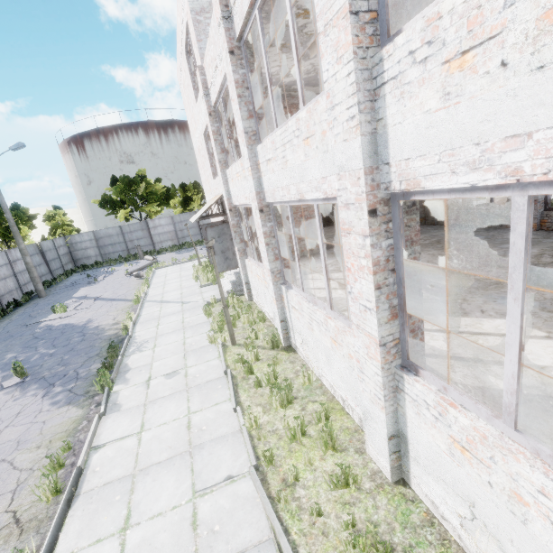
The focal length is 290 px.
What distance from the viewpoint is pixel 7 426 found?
709 centimetres

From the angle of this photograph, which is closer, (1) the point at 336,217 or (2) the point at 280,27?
(2) the point at 280,27

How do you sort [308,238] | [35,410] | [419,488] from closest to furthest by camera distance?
[419,488] → [35,410] → [308,238]

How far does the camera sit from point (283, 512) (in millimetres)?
4126

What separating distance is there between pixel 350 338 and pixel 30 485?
6426mm

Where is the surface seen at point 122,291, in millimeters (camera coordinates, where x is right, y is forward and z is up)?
(-9800, 18181, -965)

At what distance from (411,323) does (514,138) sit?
2.39 meters

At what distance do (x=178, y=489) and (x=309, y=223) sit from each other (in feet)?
35.9

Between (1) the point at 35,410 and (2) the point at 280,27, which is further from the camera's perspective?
(1) the point at 35,410

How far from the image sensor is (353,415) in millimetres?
5470

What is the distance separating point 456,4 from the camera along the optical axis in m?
1.98

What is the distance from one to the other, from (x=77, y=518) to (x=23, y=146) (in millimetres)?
23078

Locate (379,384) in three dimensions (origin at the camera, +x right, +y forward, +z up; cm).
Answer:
(136, 387, -144)

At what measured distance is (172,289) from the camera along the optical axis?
656 inches

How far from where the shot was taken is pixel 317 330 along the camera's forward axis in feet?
20.1

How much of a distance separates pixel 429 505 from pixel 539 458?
6.95ft

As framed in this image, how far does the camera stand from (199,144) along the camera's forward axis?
16.2m

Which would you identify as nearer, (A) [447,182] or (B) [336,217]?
(A) [447,182]

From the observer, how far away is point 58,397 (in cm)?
793

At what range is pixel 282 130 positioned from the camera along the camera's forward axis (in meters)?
5.17

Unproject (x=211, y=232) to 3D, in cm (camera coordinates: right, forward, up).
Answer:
(-291, 1281, 198)

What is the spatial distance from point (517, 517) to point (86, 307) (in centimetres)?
1863

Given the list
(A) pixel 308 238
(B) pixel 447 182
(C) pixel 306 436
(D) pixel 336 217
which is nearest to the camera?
(B) pixel 447 182
